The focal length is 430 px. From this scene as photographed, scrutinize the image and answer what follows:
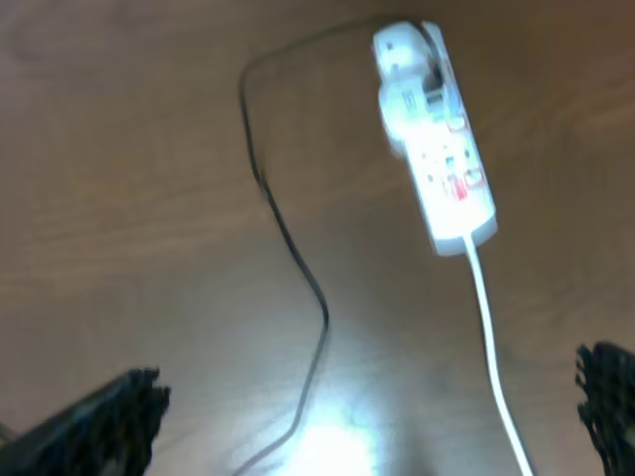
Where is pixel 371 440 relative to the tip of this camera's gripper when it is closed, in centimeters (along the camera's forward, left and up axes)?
(33.3, -4.7, -16.9)

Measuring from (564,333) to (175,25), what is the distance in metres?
0.499

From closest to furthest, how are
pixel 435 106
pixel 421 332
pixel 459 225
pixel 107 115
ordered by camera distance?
pixel 435 106
pixel 459 225
pixel 421 332
pixel 107 115

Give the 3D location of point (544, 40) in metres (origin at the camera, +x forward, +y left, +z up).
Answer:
(0.407, -0.227, 0.198)

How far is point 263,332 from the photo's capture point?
0.437 metres

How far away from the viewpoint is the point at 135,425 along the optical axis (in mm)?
91

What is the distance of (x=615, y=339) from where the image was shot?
0.402 meters

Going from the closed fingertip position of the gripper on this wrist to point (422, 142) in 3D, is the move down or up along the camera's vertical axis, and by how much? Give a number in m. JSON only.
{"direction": "up", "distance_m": 0.124}

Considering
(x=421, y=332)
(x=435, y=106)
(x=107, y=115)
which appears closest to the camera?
(x=435, y=106)

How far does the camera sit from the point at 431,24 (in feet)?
1.365

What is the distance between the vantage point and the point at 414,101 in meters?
0.363

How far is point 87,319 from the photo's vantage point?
1.494ft

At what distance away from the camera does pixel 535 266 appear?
0.410 metres

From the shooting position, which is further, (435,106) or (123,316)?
(123,316)

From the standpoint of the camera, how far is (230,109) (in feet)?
1.439

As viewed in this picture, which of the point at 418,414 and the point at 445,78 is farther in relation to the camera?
the point at 418,414

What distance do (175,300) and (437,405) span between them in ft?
0.928

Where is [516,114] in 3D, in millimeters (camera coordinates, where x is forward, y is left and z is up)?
(411, -199, 124)

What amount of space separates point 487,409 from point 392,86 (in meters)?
0.324

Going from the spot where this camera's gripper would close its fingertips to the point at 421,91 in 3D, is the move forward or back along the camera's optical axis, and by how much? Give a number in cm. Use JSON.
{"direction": "forward", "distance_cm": 26.7}

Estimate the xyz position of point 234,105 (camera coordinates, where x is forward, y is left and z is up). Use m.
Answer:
(0.438, 0.081, 0.134)

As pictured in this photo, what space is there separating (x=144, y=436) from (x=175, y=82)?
0.415m

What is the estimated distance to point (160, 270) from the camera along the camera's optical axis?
447 millimetres

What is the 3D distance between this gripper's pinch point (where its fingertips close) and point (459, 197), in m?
0.331

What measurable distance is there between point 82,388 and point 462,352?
0.386 m

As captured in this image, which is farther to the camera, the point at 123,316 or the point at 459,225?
the point at 123,316

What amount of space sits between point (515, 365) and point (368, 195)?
225 mm
